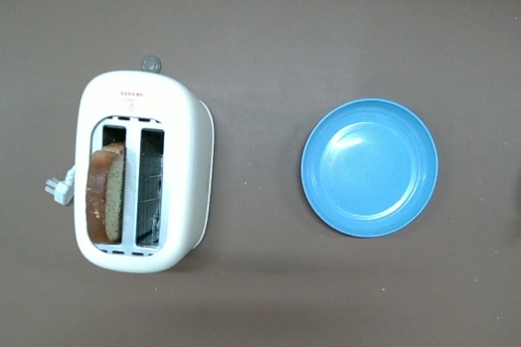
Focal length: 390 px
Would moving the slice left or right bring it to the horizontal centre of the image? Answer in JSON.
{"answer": "right"}

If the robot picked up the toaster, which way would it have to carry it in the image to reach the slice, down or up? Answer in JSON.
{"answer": "down"}

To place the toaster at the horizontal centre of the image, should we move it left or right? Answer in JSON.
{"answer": "right"}

